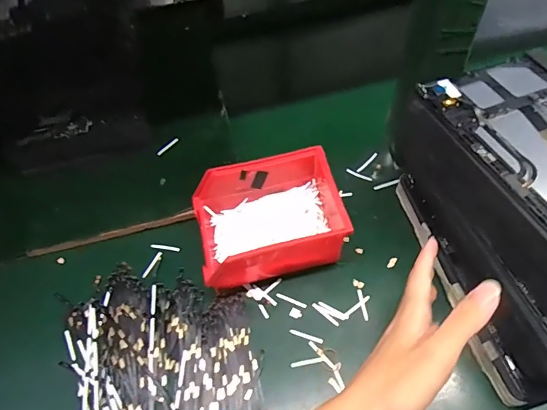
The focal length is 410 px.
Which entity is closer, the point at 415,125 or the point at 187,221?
the point at 415,125

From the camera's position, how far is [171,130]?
52.3cm

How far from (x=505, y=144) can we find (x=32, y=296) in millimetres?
512

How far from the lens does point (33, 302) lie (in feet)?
1.617

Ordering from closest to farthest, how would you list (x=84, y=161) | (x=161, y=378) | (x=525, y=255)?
(x=525, y=255)
(x=161, y=378)
(x=84, y=161)

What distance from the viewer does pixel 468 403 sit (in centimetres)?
33.4

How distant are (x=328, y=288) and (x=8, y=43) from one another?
0.406 meters

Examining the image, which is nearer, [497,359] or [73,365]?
[497,359]

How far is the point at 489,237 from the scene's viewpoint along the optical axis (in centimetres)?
32.1

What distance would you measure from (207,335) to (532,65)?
395mm

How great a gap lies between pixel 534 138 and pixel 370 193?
18.2 cm

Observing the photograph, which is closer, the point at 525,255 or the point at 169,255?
the point at 525,255

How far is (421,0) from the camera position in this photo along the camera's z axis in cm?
35.0

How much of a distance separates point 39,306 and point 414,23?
1.644 feet

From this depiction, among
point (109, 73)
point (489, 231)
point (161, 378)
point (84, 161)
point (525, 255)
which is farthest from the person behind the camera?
point (109, 73)

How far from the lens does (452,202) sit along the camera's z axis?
360mm

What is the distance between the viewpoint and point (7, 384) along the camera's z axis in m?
0.519

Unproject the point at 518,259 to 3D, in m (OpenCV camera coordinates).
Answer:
(0.185, 0.042, 0.296)

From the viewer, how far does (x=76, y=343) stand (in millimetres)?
400

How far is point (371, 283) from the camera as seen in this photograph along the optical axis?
40.2 centimetres

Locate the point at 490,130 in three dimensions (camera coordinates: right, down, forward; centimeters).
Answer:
(17.6, -5.8, 32.6)

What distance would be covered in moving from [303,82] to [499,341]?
51.1cm

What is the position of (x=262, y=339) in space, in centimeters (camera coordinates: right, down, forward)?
(-0.9, 12.8, 38.1)
